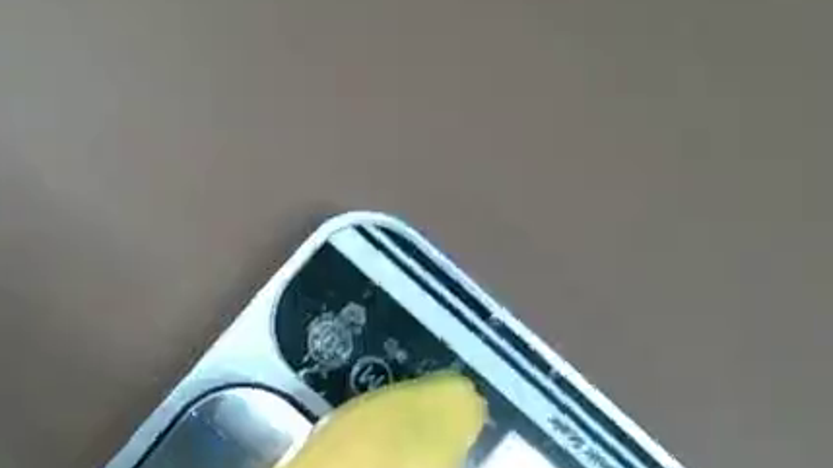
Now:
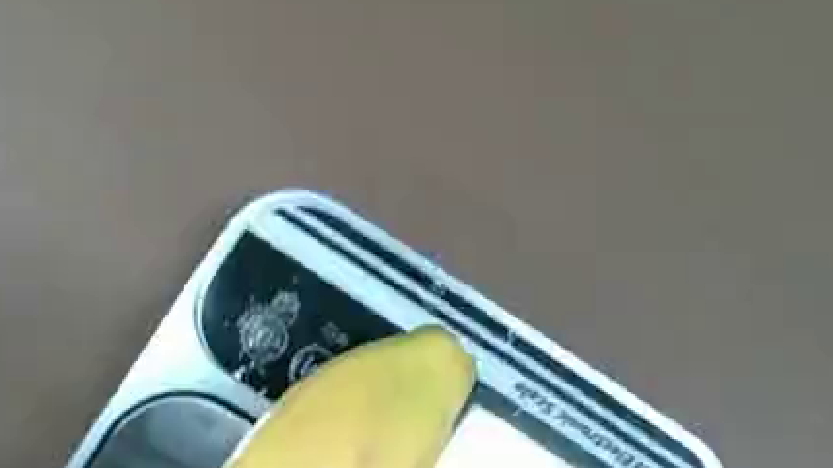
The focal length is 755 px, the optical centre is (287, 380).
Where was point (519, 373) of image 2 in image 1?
[556, 408]
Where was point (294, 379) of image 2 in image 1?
[351, 388]
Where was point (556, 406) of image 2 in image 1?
[585, 443]
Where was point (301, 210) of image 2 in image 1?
[378, 230]
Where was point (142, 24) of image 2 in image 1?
[249, 33]
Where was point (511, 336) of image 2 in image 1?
[554, 375]
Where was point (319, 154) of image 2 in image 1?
[397, 179]
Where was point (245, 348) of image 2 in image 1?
[312, 351]
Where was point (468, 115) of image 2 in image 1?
[538, 162]
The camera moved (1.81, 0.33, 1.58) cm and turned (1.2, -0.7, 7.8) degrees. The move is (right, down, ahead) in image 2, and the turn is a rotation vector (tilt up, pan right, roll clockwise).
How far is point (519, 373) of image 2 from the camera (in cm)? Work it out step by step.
In image 1: (556, 408)
Lens distortion: small
With the camera's turn undone = (556, 408) rotated by (-1.2, 0.7, -7.8) degrees = (569, 386)
Shift in x = 569 - 519 = 50 px
Pixels from centre = 569 - 287 = 282 px
Depth = (focal length · move right - pixels from centre · move ahead) / shift = (755 · 1.81 - 282 · 1.58) / 50 = (1366.55 - 445.56) / 50 = 920.99 / 50 = 18.4 cm
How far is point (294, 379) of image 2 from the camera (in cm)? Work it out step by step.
In image 1: (351, 388)
Lens distortion: small
With the camera's turn undone = (351, 388) rotated by (-1.2, 0.7, -7.8) degrees = (362, 394)
Shift in x = 362 - 294 = 68 px
Pixels from centre = 362 - 287 = 75 px
Depth = (focal length · move right - pixels from centre · move ahead) / shift = (755 · 1.81 - 75 · 1.58) / 68 = (1366.55 - 118.5) / 68 = 1248.05 / 68 = 18.4 cm
